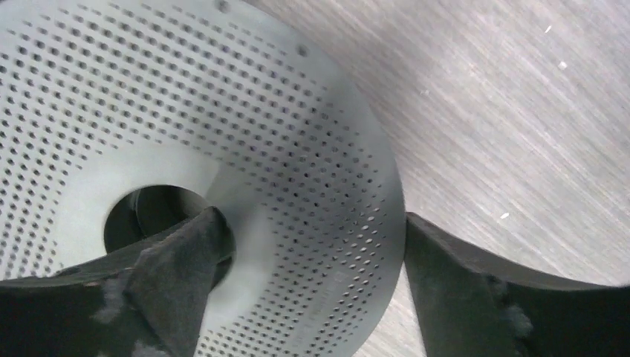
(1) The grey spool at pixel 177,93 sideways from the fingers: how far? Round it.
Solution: Left by 0.05 meters
